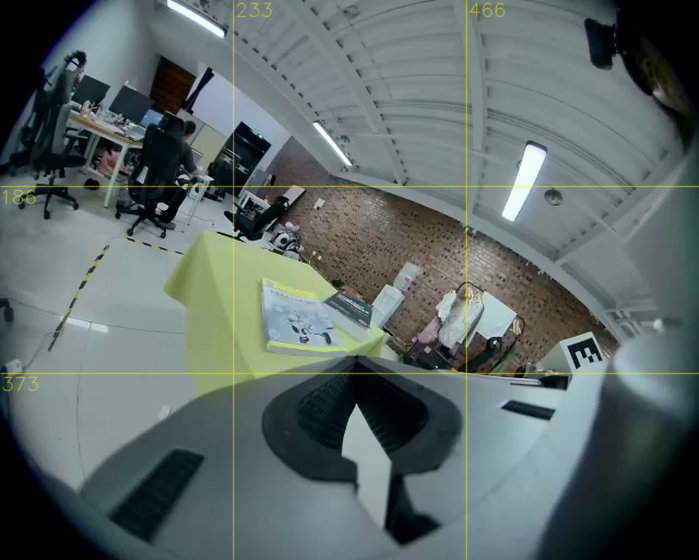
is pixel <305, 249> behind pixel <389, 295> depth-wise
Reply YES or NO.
YES

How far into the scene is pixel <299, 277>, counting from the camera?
0.72m

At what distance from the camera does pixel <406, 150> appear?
2.42m

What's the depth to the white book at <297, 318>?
0.40m

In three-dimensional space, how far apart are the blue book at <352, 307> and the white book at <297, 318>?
0.29m

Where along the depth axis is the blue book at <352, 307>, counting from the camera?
0.66m

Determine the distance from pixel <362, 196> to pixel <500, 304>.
3.49m

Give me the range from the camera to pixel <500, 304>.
1.76m

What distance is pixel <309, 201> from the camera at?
4.56m

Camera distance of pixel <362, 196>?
3.72m

